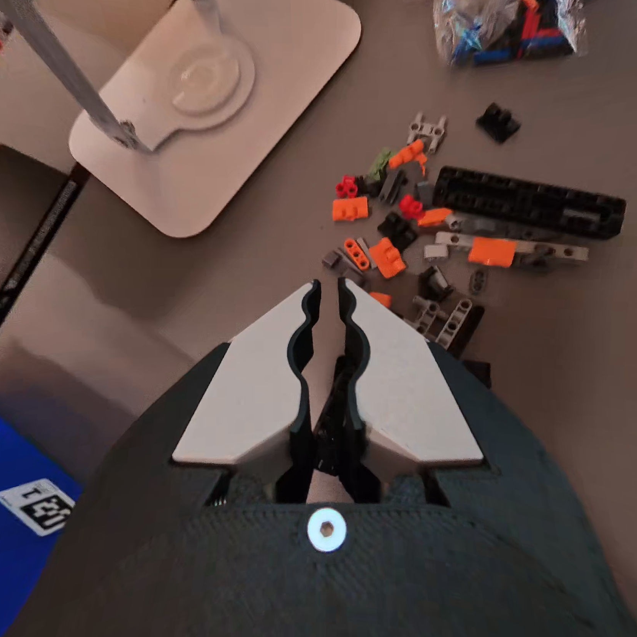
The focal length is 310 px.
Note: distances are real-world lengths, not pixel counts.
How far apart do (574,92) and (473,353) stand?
0.186 m

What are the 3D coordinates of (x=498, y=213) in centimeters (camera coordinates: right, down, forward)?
(10.8, -6.3, 18.1)

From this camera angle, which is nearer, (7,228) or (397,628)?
(397,628)

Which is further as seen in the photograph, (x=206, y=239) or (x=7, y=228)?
(x=7, y=228)

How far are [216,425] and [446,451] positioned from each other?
5.1 centimetres

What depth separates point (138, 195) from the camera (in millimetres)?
248

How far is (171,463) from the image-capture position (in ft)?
0.211

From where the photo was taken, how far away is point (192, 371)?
0.282 feet

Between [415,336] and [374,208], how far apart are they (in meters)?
0.142

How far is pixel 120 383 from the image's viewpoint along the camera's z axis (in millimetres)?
229

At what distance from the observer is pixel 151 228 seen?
0.246m

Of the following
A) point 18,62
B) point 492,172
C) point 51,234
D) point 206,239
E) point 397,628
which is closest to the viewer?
point 397,628

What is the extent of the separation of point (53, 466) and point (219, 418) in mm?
236

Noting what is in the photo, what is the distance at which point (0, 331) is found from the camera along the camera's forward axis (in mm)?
257

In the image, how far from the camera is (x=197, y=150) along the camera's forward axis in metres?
0.244

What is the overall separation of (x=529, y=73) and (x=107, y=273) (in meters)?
0.339

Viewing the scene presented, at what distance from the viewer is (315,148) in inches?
8.99

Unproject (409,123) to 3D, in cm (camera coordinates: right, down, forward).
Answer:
(6.5, -13.9, 21.6)

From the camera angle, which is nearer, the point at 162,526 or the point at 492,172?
the point at 162,526

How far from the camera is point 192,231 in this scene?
234mm

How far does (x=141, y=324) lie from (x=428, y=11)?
31.7 cm

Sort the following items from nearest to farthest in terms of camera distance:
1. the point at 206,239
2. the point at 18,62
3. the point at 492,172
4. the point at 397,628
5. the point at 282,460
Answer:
the point at 397,628
the point at 282,460
the point at 492,172
the point at 206,239
the point at 18,62

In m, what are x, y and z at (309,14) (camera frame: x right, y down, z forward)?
(-0.007, -0.241, 0.243)
